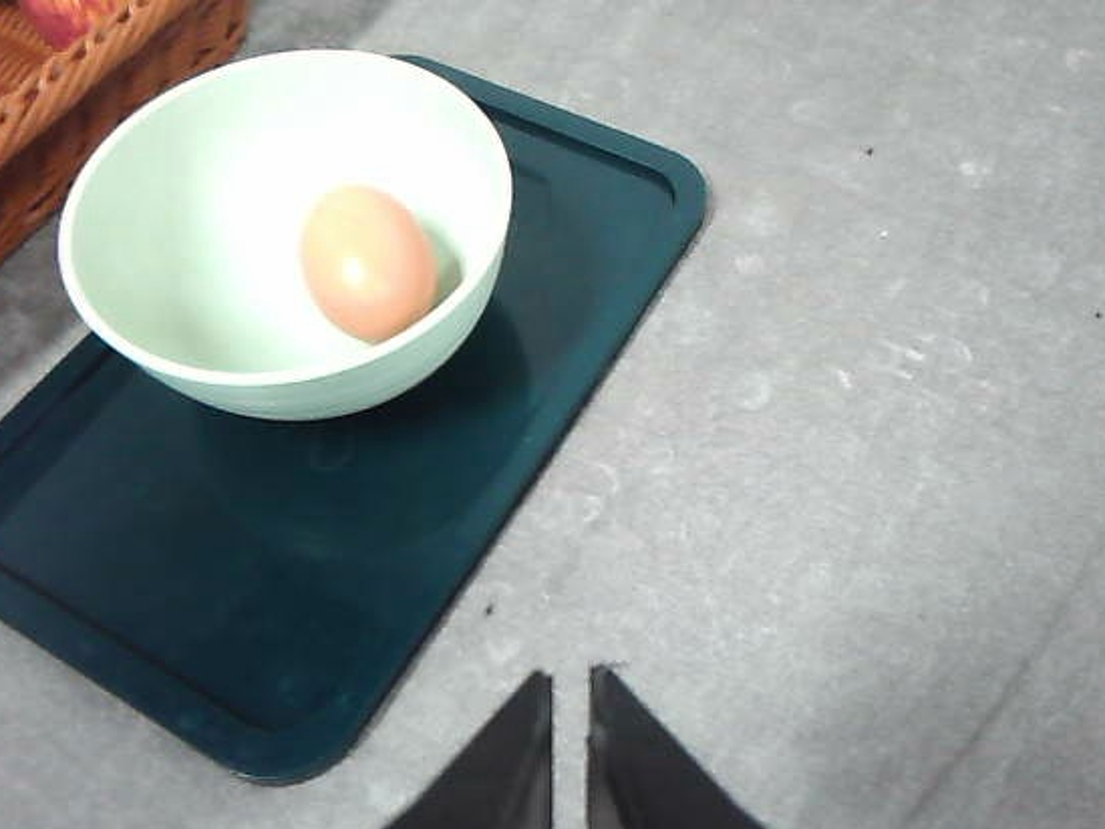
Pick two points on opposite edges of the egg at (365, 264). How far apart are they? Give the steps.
Physical span ≈ 4.5 cm
Endpoints: (320, 309), (414, 216)
Span in pixels = sqrt((414 - 320)^2 + (309 - 216)^2) = 132 px
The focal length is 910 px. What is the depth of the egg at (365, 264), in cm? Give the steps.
Distance = focal length * physical span / span in pixels = 910 * 4.5 / 132 = 31.0 cm
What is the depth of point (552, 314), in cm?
32.4
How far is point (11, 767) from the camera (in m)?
0.26
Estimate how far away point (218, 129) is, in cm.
30.3
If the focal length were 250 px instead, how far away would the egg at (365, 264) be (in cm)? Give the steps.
Distance = focal length * physical span / span in pixels = 250 * 4.5 / 132 = 8.5 cm
